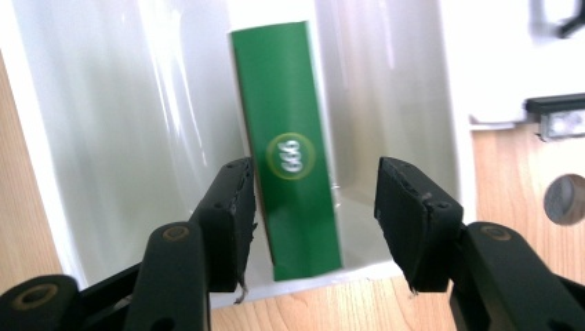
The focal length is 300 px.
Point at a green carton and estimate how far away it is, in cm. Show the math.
Pixel: (271, 47)
Opposite edges: (268, 27), (306, 276)
Span in pixels = √((306 - 268)² + (276 - 27)²) = 252 px
Physical span ≈ 10.0 cm
Depth = focal length · physical span / span in pixels = 300 · 10.0 / 252 = 11.9 cm
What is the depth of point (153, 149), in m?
0.234
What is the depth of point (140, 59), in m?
0.227
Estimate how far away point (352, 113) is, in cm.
24.8
